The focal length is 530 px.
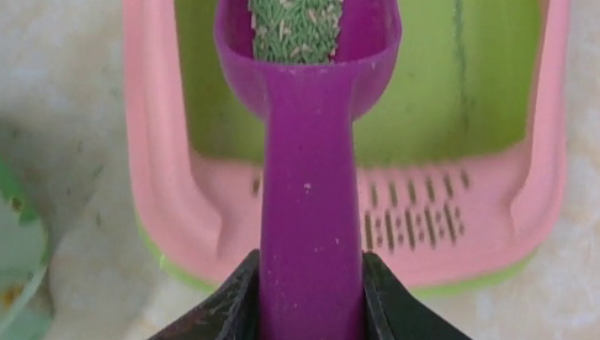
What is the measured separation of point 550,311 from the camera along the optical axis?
0.420 m

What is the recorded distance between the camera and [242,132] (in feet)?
1.374

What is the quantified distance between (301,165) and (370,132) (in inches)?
12.15

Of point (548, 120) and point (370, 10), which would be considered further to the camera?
point (548, 120)

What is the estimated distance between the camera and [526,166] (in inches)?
12.78

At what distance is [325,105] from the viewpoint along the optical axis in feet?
0.440

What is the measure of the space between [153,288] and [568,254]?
0.335m

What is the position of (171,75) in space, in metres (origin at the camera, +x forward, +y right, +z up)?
(0.299, -0.070, 0.051)

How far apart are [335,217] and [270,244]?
1.5 centimetres

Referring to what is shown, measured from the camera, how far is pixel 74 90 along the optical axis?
41.8 centimetres

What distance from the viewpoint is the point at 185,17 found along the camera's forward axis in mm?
406

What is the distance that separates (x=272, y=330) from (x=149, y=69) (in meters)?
0.227

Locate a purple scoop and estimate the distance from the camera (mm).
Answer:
[309, 171], 123 mm

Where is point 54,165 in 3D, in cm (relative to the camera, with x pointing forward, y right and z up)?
(40.9, -18.2, 0.3)

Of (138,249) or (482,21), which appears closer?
(138,249)

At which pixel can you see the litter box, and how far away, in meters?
(155, 73), 0.301 meters

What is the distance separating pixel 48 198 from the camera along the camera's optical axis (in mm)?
405

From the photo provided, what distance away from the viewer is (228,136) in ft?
1.369

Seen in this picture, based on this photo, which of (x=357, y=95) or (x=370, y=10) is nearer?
(x=357, y=95)
